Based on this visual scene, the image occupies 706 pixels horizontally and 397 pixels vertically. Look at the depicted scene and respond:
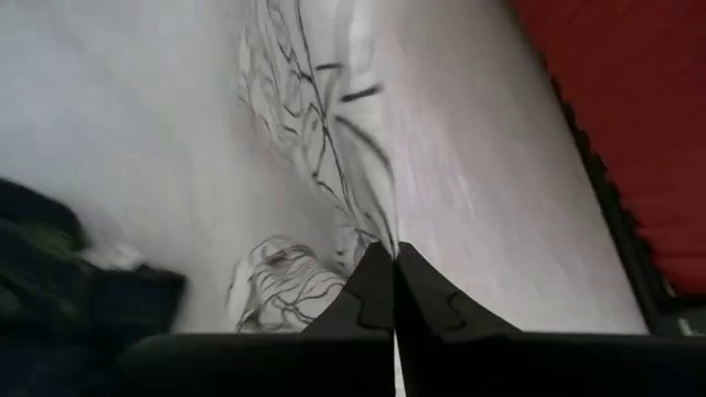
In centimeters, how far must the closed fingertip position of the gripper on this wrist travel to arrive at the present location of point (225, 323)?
26.2

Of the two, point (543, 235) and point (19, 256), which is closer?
point (19, 256)

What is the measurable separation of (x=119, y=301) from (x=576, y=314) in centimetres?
41.5

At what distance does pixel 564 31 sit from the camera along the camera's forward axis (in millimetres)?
358

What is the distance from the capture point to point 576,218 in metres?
0.376

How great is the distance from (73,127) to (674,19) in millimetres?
519

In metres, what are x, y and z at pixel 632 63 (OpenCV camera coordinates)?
(0.239, -0.117, 0.303)

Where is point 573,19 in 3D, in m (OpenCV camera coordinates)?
(0.212, -0.175, 0.343)

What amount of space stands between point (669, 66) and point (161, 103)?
1.463ft

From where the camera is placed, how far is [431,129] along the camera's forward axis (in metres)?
0.380

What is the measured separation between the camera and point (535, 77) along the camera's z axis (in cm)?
40.6

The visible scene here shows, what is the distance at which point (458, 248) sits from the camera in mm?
355

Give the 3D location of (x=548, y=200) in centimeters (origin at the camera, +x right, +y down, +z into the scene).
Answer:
(20.6, 0.0, 37.7)

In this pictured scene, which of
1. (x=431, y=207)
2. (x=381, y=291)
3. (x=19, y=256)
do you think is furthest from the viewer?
(x=431, y=207)

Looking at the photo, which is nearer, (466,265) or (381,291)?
(381,291)

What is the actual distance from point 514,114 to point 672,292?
23.6cm

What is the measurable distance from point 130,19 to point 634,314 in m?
0.603

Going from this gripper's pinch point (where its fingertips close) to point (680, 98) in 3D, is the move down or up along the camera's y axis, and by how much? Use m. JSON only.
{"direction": "up", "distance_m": 0.098}

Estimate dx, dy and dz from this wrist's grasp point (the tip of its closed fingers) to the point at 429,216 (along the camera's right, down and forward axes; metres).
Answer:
(0.065, -0.002, 0.250)

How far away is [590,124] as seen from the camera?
1.210ft

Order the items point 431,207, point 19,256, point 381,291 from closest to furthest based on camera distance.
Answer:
point 381,291 → point 19,256 → point 431,207

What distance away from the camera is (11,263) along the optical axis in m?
0.262

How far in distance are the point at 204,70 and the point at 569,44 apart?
1.222 ft

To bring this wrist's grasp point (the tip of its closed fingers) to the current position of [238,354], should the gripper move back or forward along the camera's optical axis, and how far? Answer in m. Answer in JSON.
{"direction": "back", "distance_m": 0.073}

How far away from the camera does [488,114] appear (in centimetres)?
39.1

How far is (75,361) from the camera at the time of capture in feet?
0.841
